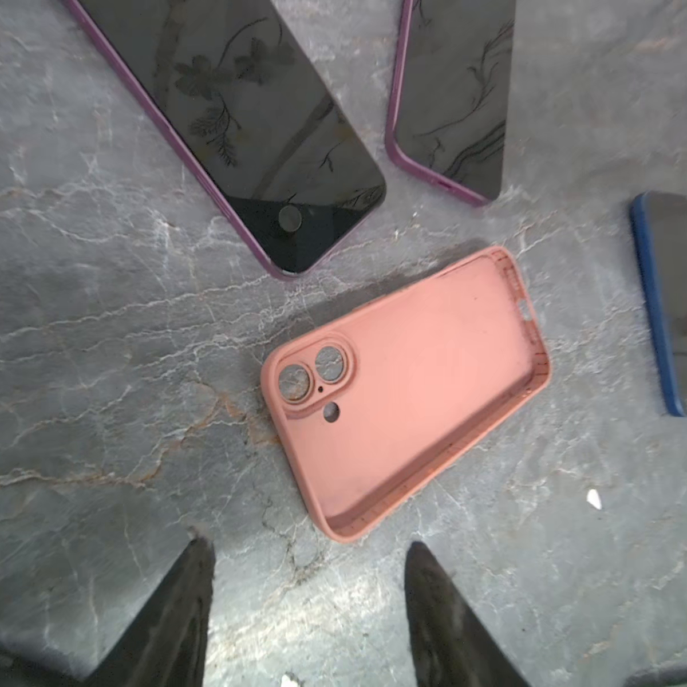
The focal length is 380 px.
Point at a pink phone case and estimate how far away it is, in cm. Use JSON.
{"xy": [443, 349], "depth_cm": 18.5}
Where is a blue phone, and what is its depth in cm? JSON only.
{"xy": [665, 213], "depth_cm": 27.0}
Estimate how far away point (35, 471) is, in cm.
11.6
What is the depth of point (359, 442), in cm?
15.9
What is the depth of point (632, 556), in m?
0.224
